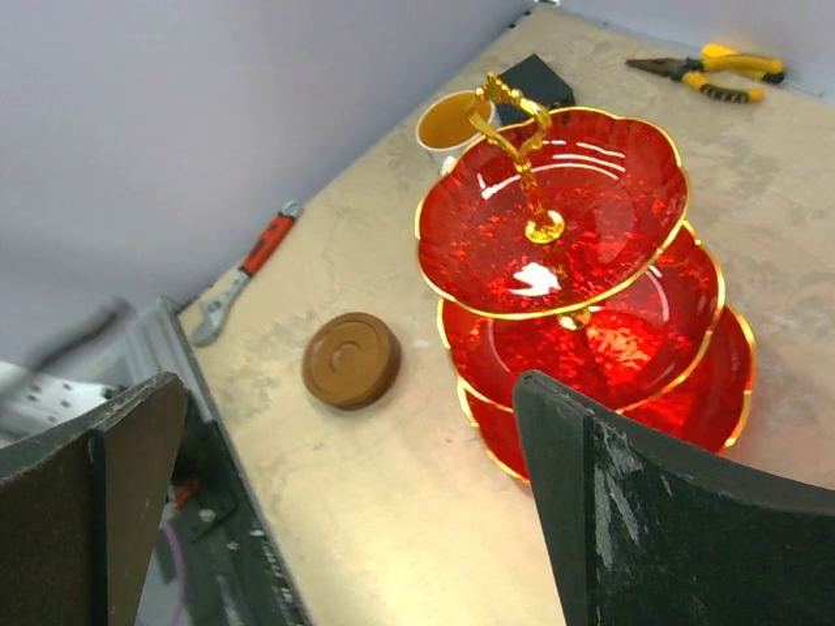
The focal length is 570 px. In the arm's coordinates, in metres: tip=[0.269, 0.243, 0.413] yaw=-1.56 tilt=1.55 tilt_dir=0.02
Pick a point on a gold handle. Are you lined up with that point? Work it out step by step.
Gold handle: at (546, 221)
Spot straight below the gripper: (574, 621)
Gap right in the image ≈ 0.058 m (measured parallel to the ground, though from here the point appears left of the landing spot)
Gap up in the image ≈ 0.177 m
Image right, in the arm's axes = (cos(yaw), sin(yaw)) = (cos(-1.56), sin(-1.56)) = (0.011, -1.000)
Image up, in the arm's axes = (-sin(yaw), cos(yaw)) = (1.000, 0.011)
Move = gap right × image right + gap up × image up = 0.058 × (0.011, -1.000) + 0.177 × (1.000, 0.011) = (0.178, -0.056) m
New position = tip + move = (0.269, 0.243) + (0.178, -0.056) = (0.447, 0.187) m
Length of the move = √(0.178² + (-0.056)²) = 0.187 m
Lined up (within 0.02 m)? 0.187 ≥ 0.02, so no
